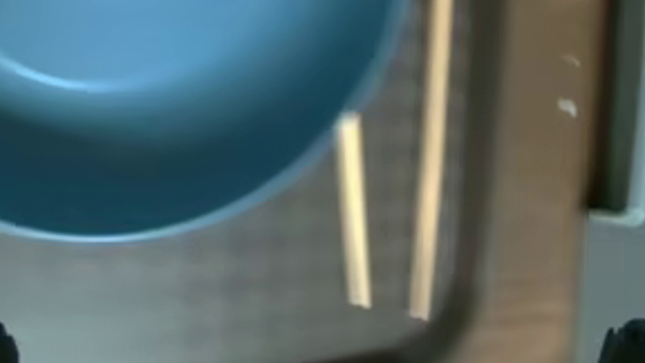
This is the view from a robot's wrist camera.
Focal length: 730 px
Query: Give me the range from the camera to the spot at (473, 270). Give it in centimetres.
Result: 34.8 cm
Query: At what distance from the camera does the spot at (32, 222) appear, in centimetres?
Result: 21.1 cm
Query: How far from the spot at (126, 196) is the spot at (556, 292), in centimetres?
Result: 25.2 cm
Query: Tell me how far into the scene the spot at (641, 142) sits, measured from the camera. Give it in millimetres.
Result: 358 mm
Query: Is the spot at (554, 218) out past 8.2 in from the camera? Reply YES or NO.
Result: YES
